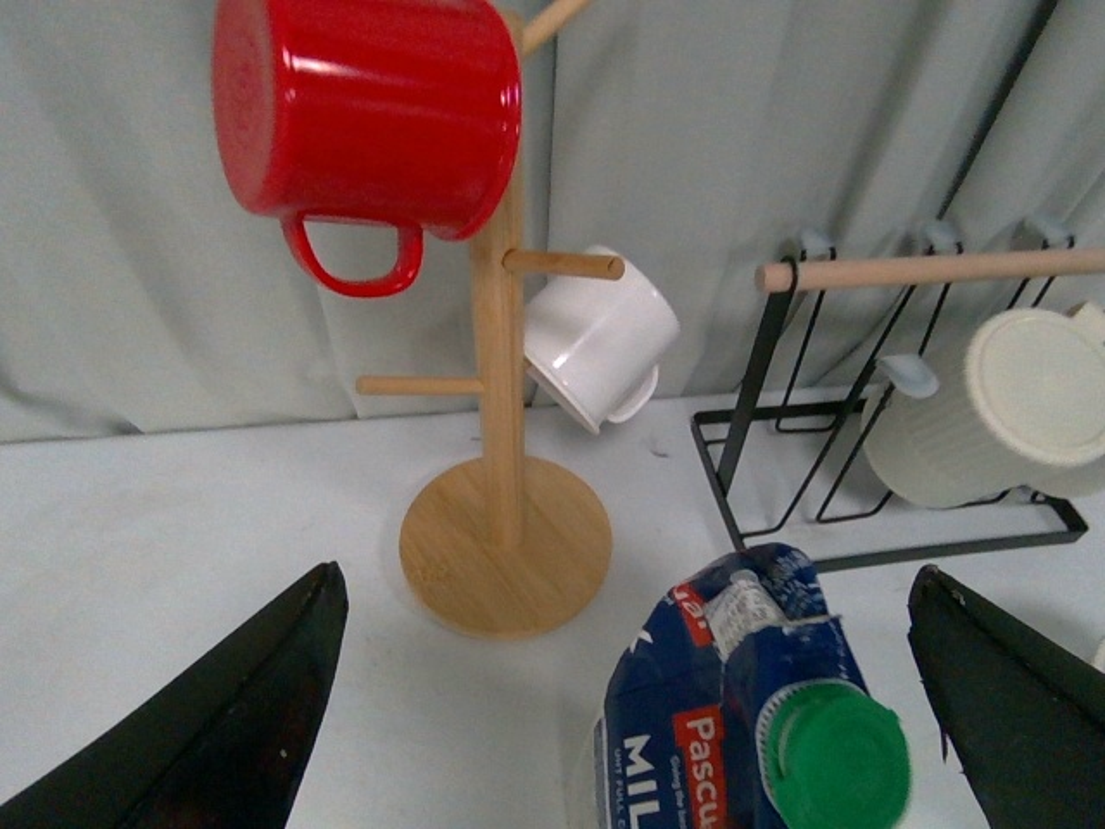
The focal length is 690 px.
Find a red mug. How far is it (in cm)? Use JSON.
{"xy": [366, 111], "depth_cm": 17.8}
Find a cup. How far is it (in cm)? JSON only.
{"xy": [599, 335], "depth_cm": 31.5}
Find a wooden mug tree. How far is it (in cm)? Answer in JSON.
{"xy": [505, 536], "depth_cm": 39.0}
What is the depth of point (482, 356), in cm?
29.6
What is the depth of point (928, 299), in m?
0.41
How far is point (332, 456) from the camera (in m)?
0.46
